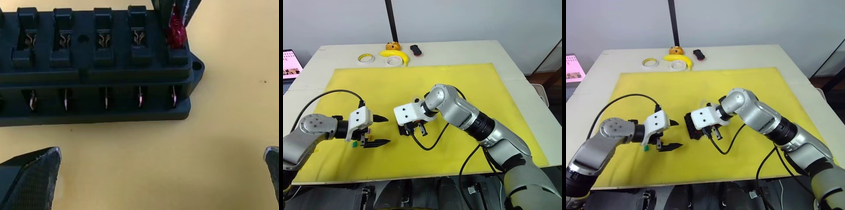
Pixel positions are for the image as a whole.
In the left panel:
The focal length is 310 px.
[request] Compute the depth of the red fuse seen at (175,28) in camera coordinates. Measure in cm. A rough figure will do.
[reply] 11 cm.
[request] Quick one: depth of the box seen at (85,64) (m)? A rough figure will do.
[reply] 0.11 m.
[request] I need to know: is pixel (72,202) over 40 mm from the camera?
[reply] Yep.
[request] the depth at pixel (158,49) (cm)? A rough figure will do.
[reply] 11 cm.
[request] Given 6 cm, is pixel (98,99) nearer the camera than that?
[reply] Nope.
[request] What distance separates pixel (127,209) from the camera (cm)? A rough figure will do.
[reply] 11 cm.
